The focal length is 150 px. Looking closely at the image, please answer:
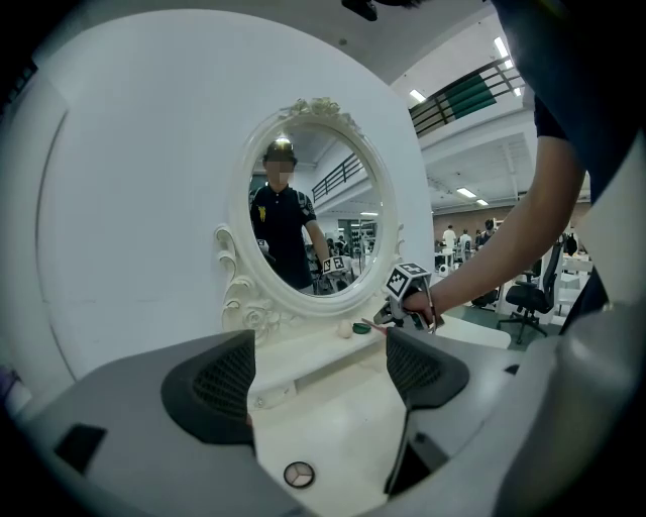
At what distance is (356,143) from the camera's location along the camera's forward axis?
46.9 centimetres

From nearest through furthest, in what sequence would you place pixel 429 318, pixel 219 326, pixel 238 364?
pixel 238 364
pixel 429 318
pixel 219 326

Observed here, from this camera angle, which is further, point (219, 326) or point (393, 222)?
point (393, 222)

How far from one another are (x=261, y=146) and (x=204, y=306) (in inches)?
17.21

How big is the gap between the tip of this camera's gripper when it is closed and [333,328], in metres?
0.383

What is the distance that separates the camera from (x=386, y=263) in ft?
1.707

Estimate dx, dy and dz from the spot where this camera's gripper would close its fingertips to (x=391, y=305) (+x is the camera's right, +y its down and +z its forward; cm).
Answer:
(16.2, 6.7, 22.7)

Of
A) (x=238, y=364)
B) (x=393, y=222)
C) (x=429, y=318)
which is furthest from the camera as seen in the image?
(x=393, y=222)

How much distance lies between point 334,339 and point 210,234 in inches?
16.60

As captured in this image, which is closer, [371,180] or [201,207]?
[201,207]

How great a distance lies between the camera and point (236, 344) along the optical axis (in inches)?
2.47

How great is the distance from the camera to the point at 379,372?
34.4 centimetres

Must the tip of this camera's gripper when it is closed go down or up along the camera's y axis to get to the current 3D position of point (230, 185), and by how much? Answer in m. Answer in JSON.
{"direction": "up", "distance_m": 0.221}

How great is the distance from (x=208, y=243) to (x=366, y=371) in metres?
0.530

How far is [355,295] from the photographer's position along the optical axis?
1.529 ft

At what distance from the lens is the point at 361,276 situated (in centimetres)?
52.5

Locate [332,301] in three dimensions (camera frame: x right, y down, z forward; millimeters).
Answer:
(37, 137, 440)

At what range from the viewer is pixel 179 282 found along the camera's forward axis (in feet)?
0.960

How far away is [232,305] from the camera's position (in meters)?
0.332

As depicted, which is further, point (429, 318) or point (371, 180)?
point (371, 180)

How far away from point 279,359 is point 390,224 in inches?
21.95

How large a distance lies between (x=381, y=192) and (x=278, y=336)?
59.4 cm

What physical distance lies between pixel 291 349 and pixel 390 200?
1.929 feet

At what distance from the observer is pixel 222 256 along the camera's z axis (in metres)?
0.312

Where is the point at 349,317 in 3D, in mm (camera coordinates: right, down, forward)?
(98, 207, 480)

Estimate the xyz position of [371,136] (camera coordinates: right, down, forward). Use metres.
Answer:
(0.218, -0.499, 0.527)

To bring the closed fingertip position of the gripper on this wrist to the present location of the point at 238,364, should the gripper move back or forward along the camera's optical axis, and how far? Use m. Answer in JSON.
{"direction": "back", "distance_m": 0.048}
